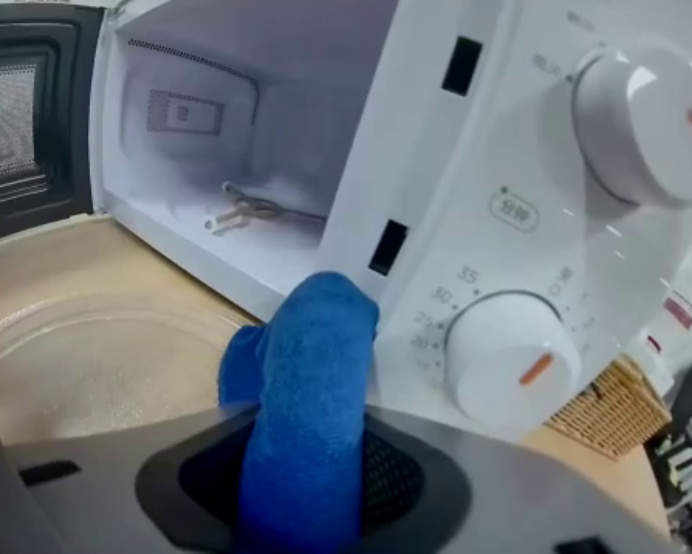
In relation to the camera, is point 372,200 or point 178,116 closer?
point 372,200

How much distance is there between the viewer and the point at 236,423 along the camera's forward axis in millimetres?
70

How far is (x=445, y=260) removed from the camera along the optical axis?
73 millimetres

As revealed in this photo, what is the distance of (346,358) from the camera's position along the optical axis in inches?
3.49

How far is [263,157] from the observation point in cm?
38.4

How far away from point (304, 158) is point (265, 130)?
0.314ft

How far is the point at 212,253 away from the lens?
0.496 ft

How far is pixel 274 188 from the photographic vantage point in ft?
1.217

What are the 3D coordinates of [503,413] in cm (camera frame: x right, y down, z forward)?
(5.2, 4.2, 6.3)

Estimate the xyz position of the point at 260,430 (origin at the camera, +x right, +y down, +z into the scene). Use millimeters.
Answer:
(-30, 58, 73)

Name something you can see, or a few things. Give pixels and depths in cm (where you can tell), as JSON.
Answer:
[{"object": "control dials", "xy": [510, 353], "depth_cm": 5.7}, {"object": "glass plate", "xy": [67, 353]}, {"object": "blue cloth", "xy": [305, 417], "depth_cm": 7.5}, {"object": "roller ring", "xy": [256, 212]}]

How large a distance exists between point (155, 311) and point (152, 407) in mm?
78

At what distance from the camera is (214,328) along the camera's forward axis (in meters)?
0.148

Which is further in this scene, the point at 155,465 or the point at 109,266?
the point at 109,266

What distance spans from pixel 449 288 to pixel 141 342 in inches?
6.81

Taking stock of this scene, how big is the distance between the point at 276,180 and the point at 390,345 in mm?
385

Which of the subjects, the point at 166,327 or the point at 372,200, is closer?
the point at 372,200

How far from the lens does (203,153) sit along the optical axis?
30.9 cm
